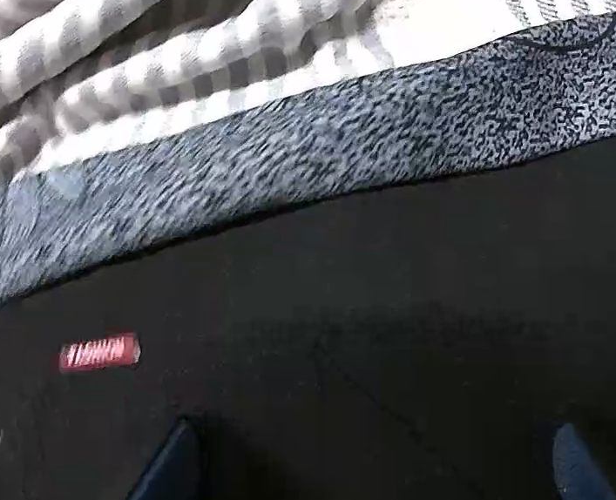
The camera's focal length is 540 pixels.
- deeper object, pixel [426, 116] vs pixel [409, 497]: pixel [426, 116]
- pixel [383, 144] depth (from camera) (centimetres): 14.4
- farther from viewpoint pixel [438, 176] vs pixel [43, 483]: pixel [438, 176]
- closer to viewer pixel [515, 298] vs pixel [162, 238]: pixel [515, 298]
